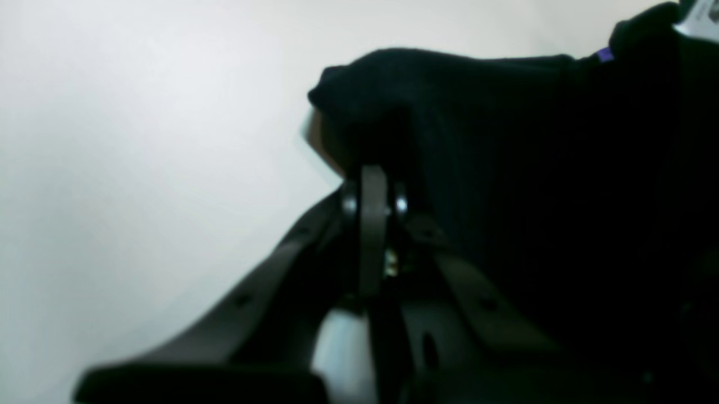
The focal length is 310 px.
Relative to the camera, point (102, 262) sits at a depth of 79mm.
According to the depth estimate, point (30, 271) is 73mm from the camera.
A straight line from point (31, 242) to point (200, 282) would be 39mm long.
